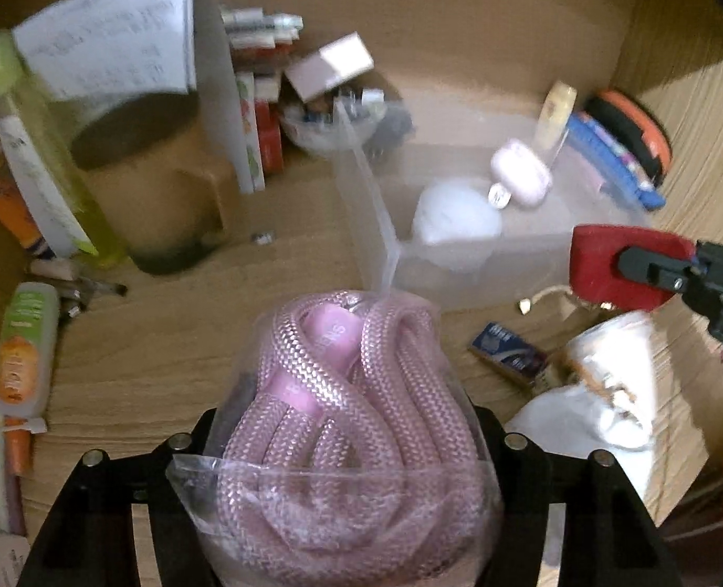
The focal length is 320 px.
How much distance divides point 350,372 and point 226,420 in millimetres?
36

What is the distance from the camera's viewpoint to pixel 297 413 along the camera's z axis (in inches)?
2.98

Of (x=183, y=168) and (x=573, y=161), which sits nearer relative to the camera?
(x=183, y=168)

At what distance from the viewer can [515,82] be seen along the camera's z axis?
32.9 centimetres

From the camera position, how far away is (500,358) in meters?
0.180

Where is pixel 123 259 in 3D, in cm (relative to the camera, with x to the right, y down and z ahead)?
(-19.4, -2.8, 21.0)

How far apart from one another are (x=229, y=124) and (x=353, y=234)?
128mm

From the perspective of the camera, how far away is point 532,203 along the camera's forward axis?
252 millimetres

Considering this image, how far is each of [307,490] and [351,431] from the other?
0.060 feet

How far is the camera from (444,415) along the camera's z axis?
0.079m

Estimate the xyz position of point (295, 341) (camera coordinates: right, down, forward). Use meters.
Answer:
(-0.019, 0.014, 0.090)

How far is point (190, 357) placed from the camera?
0.176 metres

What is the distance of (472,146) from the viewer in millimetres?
270

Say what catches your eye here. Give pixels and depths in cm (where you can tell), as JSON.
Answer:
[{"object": "clear plastic bag", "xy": [344, 429]}, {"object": "wooden worktop", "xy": [149, 355], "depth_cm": 17.2}]

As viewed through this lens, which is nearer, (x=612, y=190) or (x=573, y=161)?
(x=612, y=190)

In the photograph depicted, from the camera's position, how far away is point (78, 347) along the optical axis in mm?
165

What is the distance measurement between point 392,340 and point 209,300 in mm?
154
